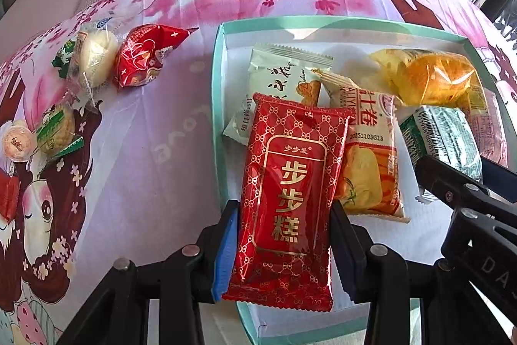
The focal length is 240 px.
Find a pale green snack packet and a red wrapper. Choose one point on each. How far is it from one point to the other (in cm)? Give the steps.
Pale green snack packet: pixel (439, 132), depth ≈ 12.5 cm
Red wrapper: pixel (296, 143), depth ≈ 12.1 cm
Offset across the image ≈ 9.2 cm
Depth offset = 12.5 - 12.1 = 0.4 cm
Straight-line distance = √(offset across the image² + depth offset²) = √(9.2² + 0.4²) = 9.2 cm
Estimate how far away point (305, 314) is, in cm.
12.8
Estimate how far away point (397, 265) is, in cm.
6.5
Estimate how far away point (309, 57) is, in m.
0.179
